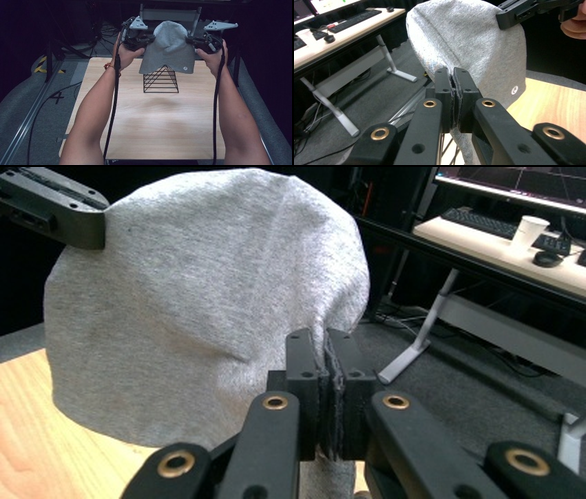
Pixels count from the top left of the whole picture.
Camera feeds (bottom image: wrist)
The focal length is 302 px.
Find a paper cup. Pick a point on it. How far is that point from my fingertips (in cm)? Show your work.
Where the fingertips would meet: pixel (315, 350), depth ≈ 11.2 cm
Paper cup: pixel (528, 232), depth ≈ 94.2 cm
Ahead = object depth - fingertip depth = 94.2 - 11.2 = 83.0 cm
Right of the fingertips ≈ 73.7 cm
Down from the fingertips ≈ -32.2 cm
Straight-line distance = √(ahead² + right² + down²) = √(83.0² + 73.7² + (-32.2)²) = 115.6 cm
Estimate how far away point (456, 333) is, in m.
1.827
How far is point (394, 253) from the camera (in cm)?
178.5
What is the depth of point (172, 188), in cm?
15.1
